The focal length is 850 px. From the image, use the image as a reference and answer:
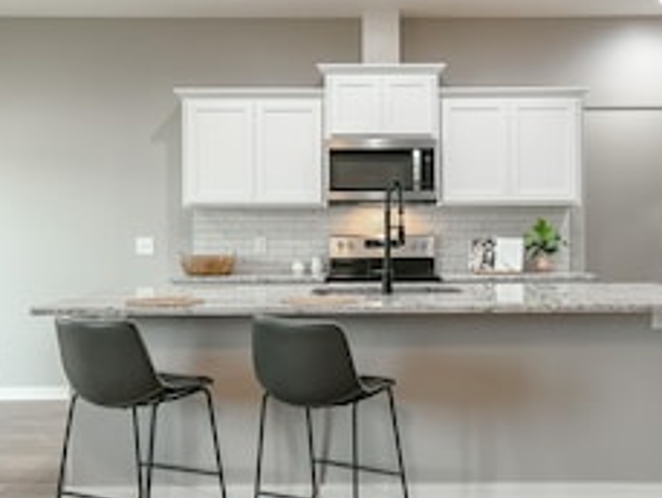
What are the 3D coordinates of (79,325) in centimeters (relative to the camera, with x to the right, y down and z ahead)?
(-92, 28, 321)

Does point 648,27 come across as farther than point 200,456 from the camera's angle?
Yes

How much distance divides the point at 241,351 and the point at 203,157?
239cm

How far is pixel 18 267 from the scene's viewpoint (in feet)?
20.4

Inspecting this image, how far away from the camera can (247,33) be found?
6.12m

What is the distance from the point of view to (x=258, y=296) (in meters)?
3.82

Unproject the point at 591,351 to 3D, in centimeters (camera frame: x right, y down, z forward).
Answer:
(113, 44, 358)

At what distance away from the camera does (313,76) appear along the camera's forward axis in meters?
6.09

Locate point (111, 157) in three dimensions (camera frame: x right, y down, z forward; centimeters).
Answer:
(-156, -66, 618)

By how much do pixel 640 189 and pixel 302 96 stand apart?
2538 millimetres

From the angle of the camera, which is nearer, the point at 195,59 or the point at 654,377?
the point at 654,377

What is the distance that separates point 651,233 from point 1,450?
14.8ft

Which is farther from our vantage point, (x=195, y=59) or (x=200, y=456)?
(x=195, y=59)

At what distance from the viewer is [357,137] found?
18.5ft

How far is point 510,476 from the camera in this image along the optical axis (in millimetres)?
3632

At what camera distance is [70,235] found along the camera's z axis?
20.3 feet

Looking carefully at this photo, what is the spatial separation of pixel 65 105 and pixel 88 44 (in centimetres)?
47

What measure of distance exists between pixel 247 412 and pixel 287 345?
0.76 metres

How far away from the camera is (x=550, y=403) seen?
3.61 meters

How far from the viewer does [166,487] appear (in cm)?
373

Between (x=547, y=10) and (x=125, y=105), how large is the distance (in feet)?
10.1
